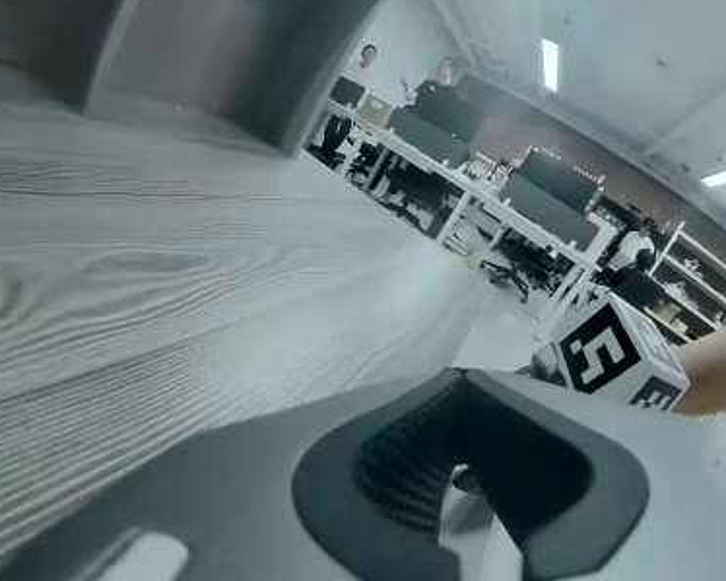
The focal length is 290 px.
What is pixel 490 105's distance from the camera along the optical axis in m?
3.788

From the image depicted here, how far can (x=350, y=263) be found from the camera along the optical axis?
0.233 m

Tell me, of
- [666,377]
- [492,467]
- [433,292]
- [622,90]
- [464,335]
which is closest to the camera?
[492,467]

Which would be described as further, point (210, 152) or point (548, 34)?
point (548, 34)

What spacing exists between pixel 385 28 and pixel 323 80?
151.48 inches

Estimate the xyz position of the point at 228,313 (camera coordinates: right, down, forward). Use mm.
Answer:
(-62, 12, 140)

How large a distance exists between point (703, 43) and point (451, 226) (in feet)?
9.206

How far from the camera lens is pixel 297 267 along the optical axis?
19.6cm

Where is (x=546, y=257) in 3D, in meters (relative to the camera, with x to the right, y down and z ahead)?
(2.109, -0.325, 2.939)

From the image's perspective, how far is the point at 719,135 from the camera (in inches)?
52.23

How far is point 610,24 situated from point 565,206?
2034 millimetres

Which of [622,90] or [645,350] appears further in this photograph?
[622,90]

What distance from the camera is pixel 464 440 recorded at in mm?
102

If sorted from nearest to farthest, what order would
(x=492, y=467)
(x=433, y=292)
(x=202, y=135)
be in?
(x=492, y=467)
(x=433, y=292)
(x=202, y=135)

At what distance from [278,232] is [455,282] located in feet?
0.592

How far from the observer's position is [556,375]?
18.0 cm

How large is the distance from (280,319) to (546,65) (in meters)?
4.209

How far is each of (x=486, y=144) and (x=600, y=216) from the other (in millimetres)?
2972

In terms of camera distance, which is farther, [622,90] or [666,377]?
[622,90]

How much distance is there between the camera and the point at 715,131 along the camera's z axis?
1.331 m

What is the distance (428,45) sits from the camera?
3249 millimetres

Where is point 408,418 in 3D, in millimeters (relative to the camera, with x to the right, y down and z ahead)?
(12, 38, 85)

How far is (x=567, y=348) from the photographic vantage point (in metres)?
0.174
